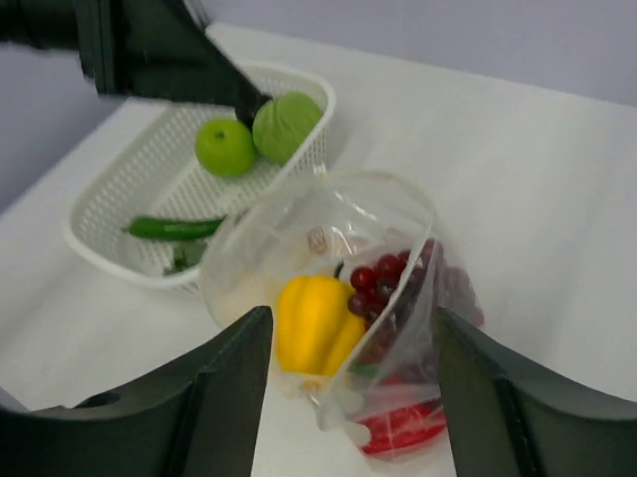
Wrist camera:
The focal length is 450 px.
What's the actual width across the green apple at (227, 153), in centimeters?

7.5 cm

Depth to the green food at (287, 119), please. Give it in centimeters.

55.8 cm

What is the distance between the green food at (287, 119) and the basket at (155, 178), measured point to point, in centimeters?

21.4 cm

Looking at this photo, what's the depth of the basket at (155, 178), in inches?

24.5 in

